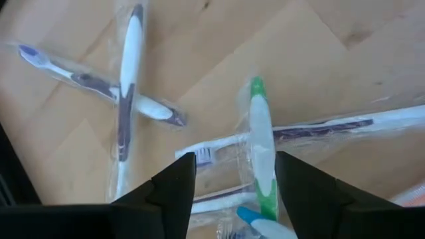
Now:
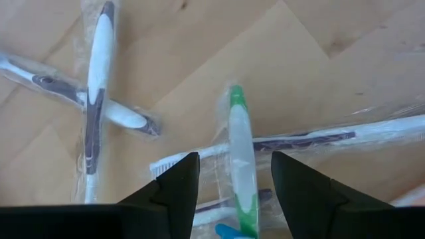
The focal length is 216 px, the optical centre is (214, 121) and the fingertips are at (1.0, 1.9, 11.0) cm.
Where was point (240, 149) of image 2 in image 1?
[260, 138]
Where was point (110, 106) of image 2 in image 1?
[139, 100]
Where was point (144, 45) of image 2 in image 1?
[169, 44]
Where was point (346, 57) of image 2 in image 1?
[364, 48]
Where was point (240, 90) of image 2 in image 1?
[260, 81]
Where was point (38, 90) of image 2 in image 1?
[77, 87]
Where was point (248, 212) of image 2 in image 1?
[268, 196]
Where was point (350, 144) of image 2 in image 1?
[368, 131]
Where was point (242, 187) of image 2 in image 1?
[262, 173]
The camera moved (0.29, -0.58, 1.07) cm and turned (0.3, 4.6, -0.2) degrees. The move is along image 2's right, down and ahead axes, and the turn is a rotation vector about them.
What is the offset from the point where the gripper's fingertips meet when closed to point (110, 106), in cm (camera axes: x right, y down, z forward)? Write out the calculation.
In image 1: (139, 100)
Lens distortion: small, but the parallax is too slight for a reliable depth
Estimated depth ≈ 15.1 cm
Right of the camera = (x - centre x) * depth / focal length = (110 - 214) * 15.1 / 216 = -7.3 cm
Down from the camera = (y - centre y) * depth / focal length = (106 - 121) * 15.1 / 216 = -1.0 cm
From the fingertips = (right, down, depth) - fingertips = (-7.3, -1.0, 15.1) - (1.0, 1.9, 11.0) = (-8.3, -2.9, 4.1) cm
Between the fingers? no
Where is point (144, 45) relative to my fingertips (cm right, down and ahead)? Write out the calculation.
In image 1: (169, 44)
Lens distortion: small
Without the rotation = (169, 44) rotated by (-0.3, -4.6, 0.2) degrees = (151, 44)
Parallax in x = 151 - 144 = 7 px, too small to triangulate
Estimated depth ≈ 15.0 cm
Right of the camera = (x - centre x) * depth / focal length = (144 - 214) * 15.0 / 216 = -4.9 cm
Down from the camera = (y - centre y) * depth / focal length = (45 - 121) * 15.0 / 216 = -5.3 cm
From the fingertips = (right, down, depth) - fingertips = (-4.9, -5.3, 15.0) - (1.0, 1.9, 11.0) = (-5.9, -7.2, 4.0) cm
Between the fingers? no
